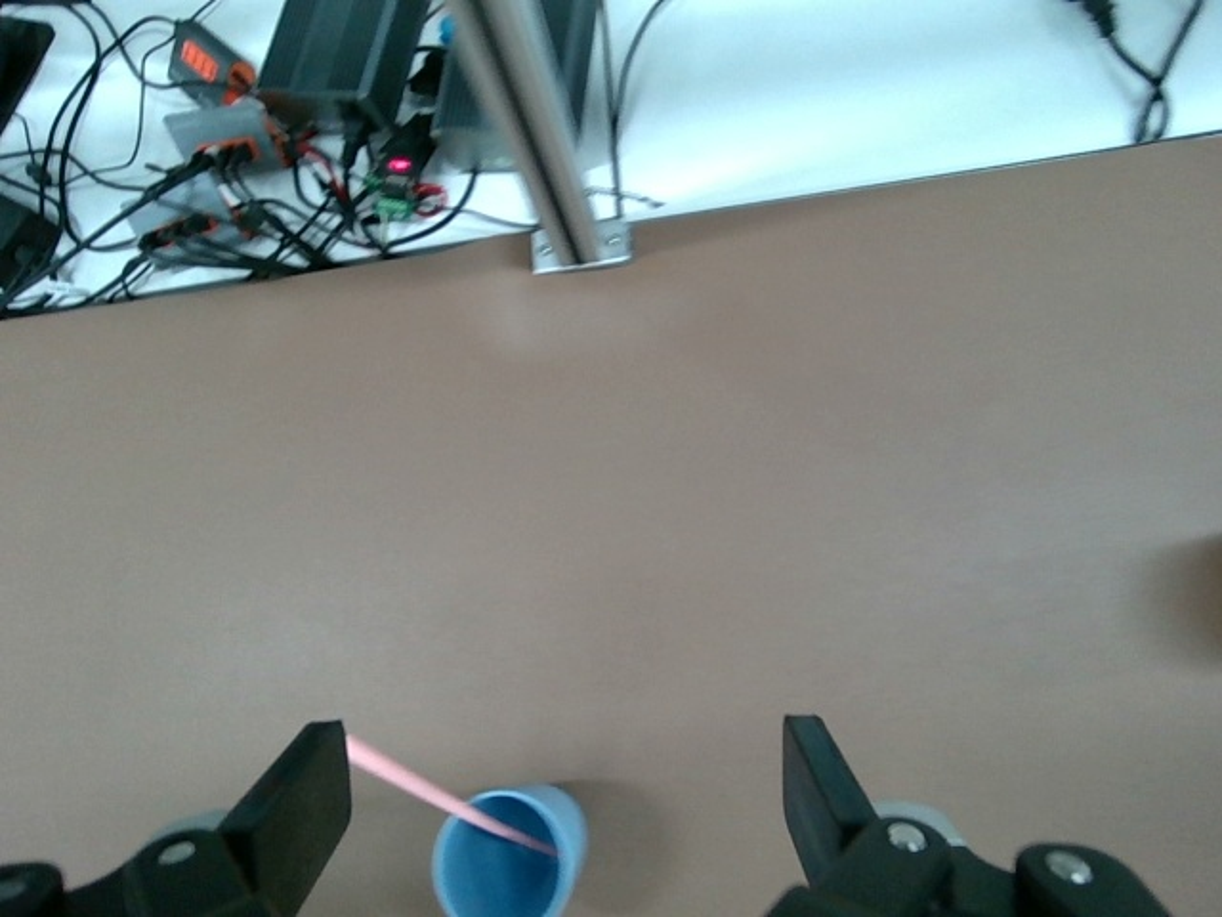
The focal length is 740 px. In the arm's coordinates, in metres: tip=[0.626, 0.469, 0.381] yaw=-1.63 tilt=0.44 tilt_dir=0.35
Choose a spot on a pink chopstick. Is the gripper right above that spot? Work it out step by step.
Pink chopstick: pixel (363, 755)
Spot straight below the gripper: (697, 692)
Error right in the picture ≈ -0.170 m
Error up in the picture ≈ -0.027 m
Picture right, in the arm's axes = (cos(yaw), sin(yaw)) = (cos(-1.63), sin(-1.63)) = (-0.059, -0.998)
Picture up, in the arm's axes = (-sin(yaw), cos(yaw)) = (0.998, -0.059)
Move = error right × picture right + error up × picture up = -0.170 × (-0.059, -0.998) + (-0.027) × (0.998, -0.059) = (-0.017, 0.171) m
New position = tip + move = (0.626, 0.469) + (-0.017, 0.171) = (0.609, 0.640) m
Length of the move = √((-0.017)² + 0.171²) = 0.172 m
Lined up (within 0.02 m)? 0.172 ≥ 0.02, so no
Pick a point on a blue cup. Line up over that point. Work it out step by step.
Blue cup: pixel (485, 877)
Spot straight below the gripper: (697, 692)
Error right in the picture ≈ -0.127 m
Error up in the picture ≈ -0.105 m
Picture right, in the arm's axes = (cos(yaw), sin(yaw)) = (cos(-1.63), sin(-1.63)) = (-0.059, -0.998)
Picture up, in the arm's axes = (-sin(yaw), cos(yaw)) = (0.998, -0.059)
Move = error right × picture right + error up × picture up = -0.127 × (-0.059, -0.998) + (-0.105) × (0.998, -0.059) = (-0.097, 0.133) m
New position = tip + move = (0.626, 0.469) + (-0.097, 0.133) = (0.529, 0.602) m
Length of the move = √((-0.097)² + 0.133²) = 0.165 m
Lined up already (within 0.02 m)? 0.165 ≥ 0.02, so no
